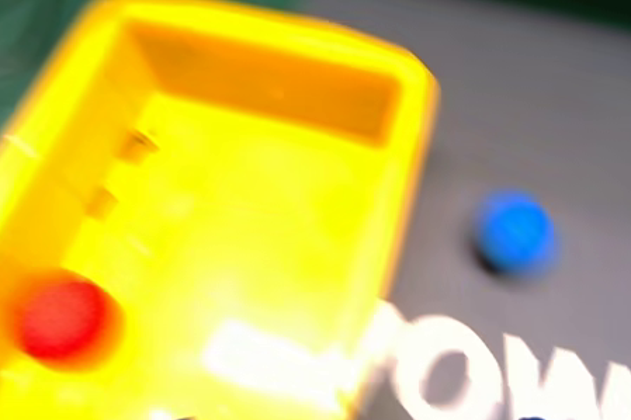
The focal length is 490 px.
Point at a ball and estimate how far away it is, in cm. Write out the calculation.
Pixel: (62, 316)
Edge pixels: (63, 280), (63, 360)
Apparent span = 360 - 280 = 80 px
Physical span ~ 3.0 cm
Depth = focal length * physical span / apparent span = 490 * 3.0 / 80 = 18.4 cm
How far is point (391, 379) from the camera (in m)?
0.192
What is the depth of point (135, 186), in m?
0.222
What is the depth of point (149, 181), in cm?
22.3
